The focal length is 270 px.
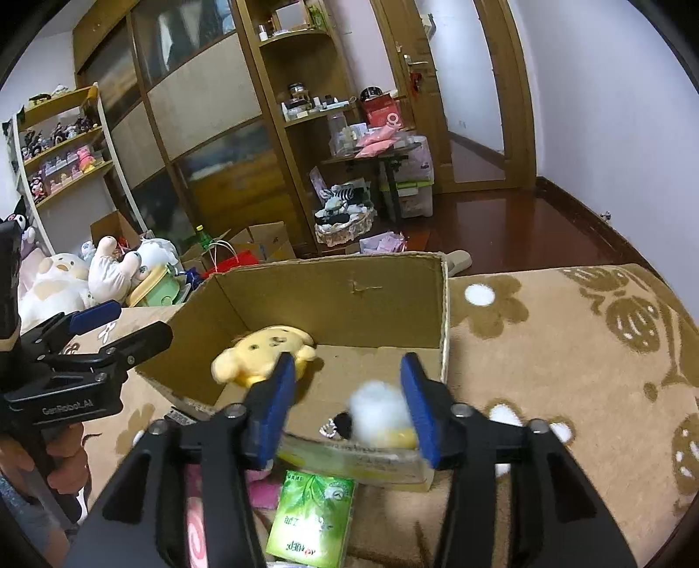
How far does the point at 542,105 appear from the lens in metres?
1.101

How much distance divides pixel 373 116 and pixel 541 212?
3.839 ft

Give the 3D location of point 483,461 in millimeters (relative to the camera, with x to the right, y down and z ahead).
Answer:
(34, 43, 51)

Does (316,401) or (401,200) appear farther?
(401,200)

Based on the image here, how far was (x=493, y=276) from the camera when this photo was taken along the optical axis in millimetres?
301

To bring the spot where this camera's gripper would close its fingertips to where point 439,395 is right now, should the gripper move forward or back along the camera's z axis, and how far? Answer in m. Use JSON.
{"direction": "back", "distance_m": 0.047}

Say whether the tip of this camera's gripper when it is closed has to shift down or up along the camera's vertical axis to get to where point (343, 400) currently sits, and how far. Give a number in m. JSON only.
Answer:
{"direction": "down", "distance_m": 0.066}

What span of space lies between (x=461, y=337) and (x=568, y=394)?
0.410 ft

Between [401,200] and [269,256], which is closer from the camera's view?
[269,256]

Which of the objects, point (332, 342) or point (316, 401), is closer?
point (316, 401)

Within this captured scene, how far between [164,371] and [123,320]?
1.622ft

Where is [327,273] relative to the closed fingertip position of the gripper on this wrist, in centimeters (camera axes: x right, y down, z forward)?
(-1.9, -5.1, 10.4)

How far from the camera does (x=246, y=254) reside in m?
0.963

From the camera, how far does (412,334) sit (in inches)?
9.69

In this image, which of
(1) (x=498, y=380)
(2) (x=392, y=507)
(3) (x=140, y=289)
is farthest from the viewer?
(3) (x=140, y=289)

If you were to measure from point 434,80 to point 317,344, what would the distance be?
174.4 cm

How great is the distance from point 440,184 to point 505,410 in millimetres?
1780

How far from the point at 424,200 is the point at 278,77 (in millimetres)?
1004

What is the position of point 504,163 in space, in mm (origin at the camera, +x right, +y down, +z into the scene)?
(1089, -880, 1490)

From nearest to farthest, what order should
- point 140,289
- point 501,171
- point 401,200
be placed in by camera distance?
point 140,289
point 401,200
point 501,171

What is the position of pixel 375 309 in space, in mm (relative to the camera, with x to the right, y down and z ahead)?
(25, 17, 240)

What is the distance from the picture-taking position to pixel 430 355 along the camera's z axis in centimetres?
24.6

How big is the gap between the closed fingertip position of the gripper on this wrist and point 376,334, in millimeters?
134

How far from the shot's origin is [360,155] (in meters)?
0.930

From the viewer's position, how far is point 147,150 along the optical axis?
1105mm

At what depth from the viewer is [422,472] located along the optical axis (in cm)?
10.9

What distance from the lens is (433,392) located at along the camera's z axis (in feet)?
0.274
